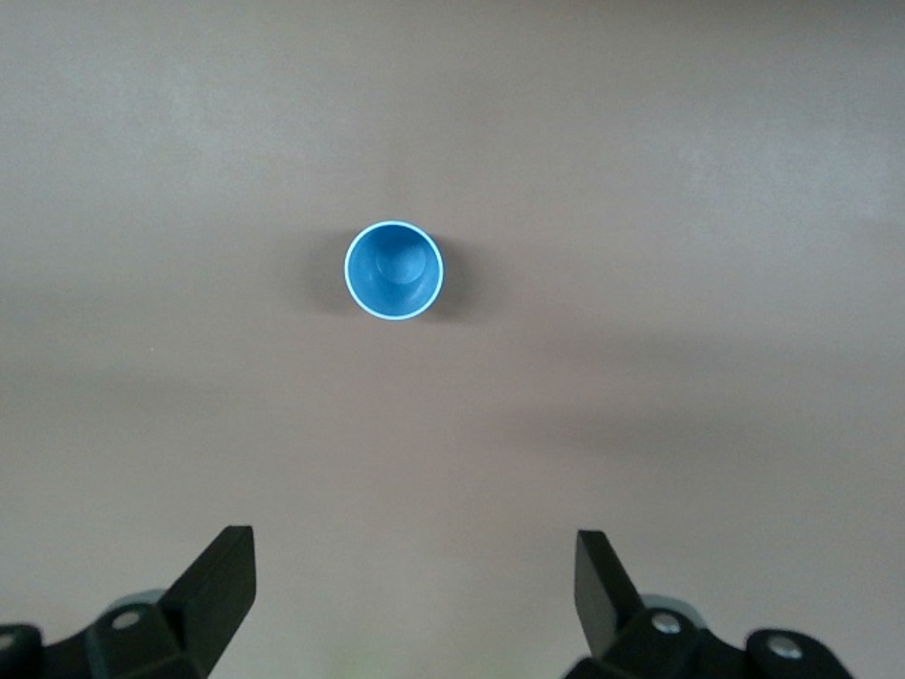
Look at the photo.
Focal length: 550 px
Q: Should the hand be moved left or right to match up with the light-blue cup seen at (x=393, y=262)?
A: left
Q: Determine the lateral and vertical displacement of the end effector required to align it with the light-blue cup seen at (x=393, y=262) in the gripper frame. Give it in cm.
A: left 4.7, up 9.3
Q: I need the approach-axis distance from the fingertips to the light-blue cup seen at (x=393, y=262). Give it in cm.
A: 38.7
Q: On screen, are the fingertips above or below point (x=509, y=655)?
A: above
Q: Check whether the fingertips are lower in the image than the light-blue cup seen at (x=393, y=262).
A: yes
